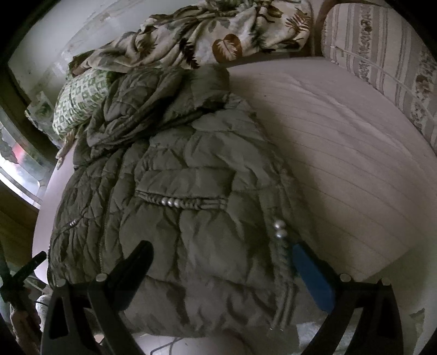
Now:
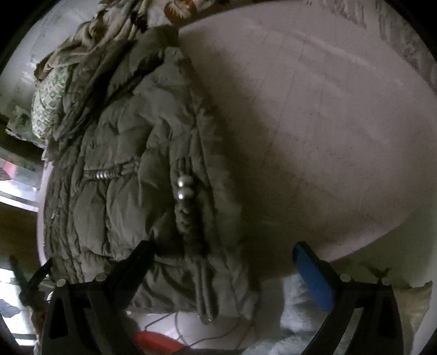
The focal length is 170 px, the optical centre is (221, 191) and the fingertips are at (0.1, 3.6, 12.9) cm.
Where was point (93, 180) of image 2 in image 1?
[155, 204]
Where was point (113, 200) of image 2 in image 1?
[198, 231]
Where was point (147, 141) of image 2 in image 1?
[231, 183]
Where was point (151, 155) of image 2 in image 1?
[242, 198]
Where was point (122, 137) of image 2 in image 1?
[202, 172]
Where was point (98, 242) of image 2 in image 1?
[163, 268]
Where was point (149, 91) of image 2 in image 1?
[226, 135]
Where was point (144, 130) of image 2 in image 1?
[228, 173]
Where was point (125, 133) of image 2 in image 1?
[207, 170]
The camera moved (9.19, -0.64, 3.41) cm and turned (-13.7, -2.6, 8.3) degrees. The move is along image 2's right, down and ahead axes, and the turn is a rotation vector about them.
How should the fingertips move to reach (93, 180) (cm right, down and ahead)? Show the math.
Same point in image 1: (155, 204)
Lens distortion: too large to triangulate
Depth by eye ≈ 17.1 cm
Right of the camera ≈ -16.4 cm
Down from the camera ≈ -1.5 cm
From the fingertips = (right, down, depth) − fingertips = (-16.4, -1.5, 17.1) − (0.1, 3.6, 12.9) = (-16.5, -5.1, 4.2) cm
Would the fingertips close on that exact spot? no
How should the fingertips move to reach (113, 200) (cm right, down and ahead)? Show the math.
Same point in image 1: (198, 231)
Lens distortion: too large to triangulate
Depth by eye ≈ 14.3 cm
Right of the camera ≈ -10.7 cm
Down from the camera ≈ 0.9 cm
From the fingertips = (right, down, depth) − fingertips = (-10.7, 0.9, 14.3) − (0.1, 3.6, 12.9) = (-10.8, -2.7, 1.4) cm
Would the fingertips close on that exact spot? no
